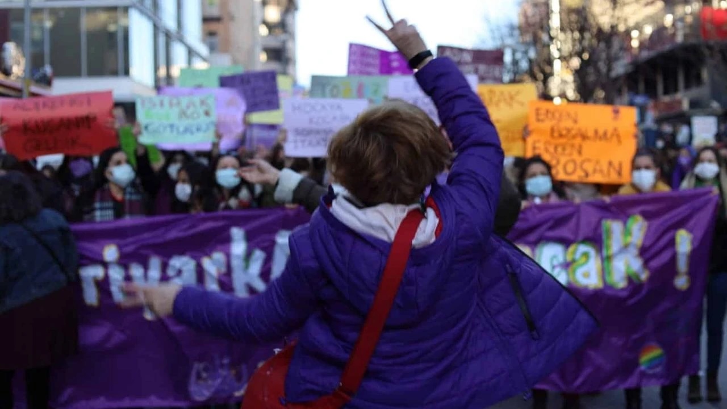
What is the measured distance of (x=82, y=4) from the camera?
3228 cm

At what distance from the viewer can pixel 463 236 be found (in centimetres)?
230

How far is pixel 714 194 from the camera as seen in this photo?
19.6 feet

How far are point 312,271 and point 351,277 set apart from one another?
0.10m

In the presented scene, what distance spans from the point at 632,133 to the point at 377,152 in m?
6.51

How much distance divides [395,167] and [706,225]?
13.7ft

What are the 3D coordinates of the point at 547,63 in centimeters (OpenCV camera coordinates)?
(638, -490, 3412)

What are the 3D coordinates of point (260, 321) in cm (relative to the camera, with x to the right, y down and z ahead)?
(-25, 28, 237)

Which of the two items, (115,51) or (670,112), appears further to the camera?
(670,112)

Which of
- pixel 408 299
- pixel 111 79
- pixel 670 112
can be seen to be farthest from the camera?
pixel 670 112

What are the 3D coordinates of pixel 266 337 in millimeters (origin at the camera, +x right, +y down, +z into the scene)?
(-237, 323, 2393)

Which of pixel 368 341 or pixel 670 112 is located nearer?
pixel 368 341

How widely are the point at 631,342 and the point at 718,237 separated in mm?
945

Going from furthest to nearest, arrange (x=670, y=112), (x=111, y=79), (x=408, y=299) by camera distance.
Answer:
(x=670, y=112) → (x=111, y=79) → (x=408, y=299)

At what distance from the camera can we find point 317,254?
2.29 metres

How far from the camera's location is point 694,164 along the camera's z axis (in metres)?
7.04

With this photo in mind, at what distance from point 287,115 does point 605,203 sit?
4374 mm

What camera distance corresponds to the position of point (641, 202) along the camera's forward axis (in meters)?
5.92

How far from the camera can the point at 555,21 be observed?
32500 mm

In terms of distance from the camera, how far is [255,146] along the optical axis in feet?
42.7

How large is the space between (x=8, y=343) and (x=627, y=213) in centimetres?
363

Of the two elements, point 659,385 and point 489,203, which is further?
point 659,385

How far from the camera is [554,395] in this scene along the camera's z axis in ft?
22.5
